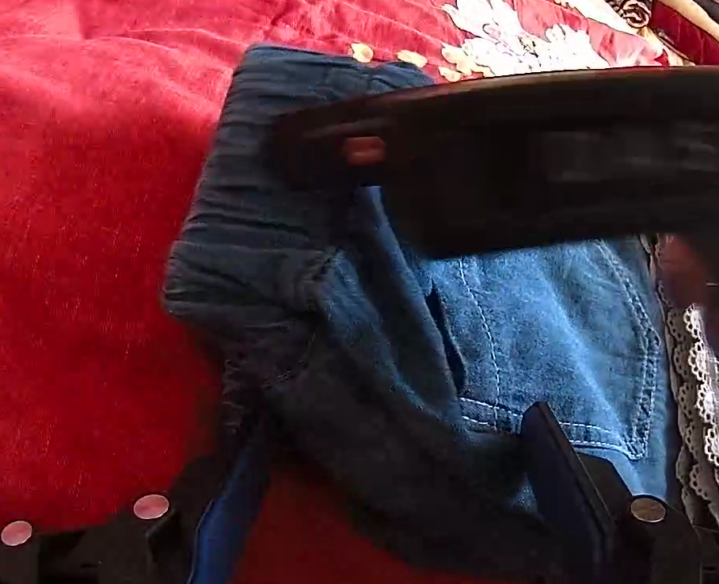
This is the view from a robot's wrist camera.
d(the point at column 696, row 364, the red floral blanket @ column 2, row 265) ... 0.256 m
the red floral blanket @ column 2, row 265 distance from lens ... 0.108 m
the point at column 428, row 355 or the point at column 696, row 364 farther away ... The point at column 696, row 364
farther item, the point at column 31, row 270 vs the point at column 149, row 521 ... The point at column 31, row 270
